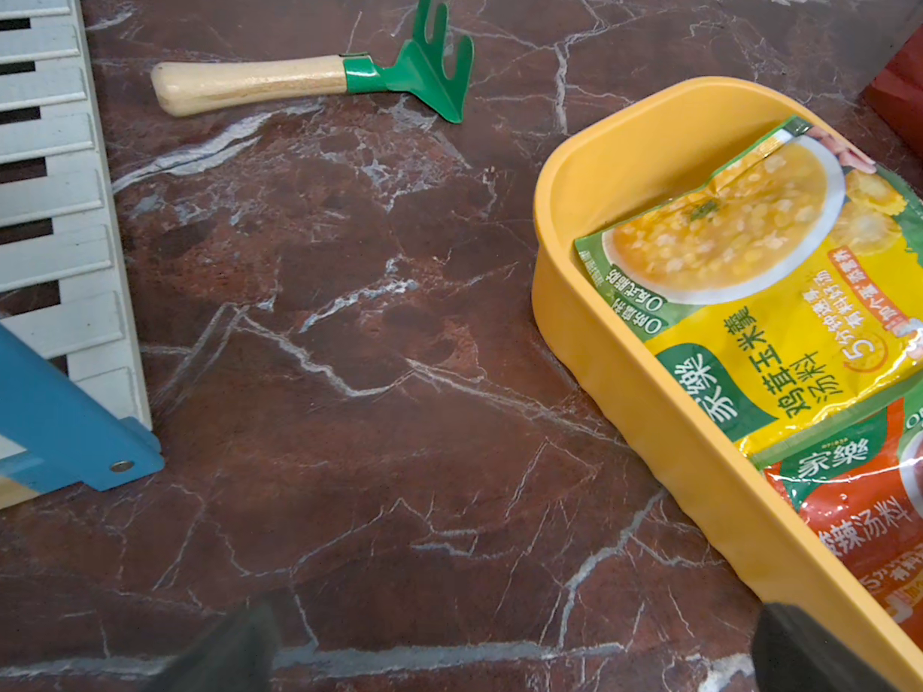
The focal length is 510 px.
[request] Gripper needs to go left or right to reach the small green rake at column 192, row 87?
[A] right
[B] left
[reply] B
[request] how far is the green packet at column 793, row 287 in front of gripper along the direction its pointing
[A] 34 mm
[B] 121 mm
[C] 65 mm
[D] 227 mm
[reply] B
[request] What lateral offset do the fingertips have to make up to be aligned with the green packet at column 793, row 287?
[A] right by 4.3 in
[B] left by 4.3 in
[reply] A
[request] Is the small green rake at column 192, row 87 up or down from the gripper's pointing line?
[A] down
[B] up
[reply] B
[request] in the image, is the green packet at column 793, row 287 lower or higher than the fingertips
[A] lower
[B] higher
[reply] B
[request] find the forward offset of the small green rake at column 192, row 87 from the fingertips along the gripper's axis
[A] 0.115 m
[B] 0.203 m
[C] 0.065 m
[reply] B
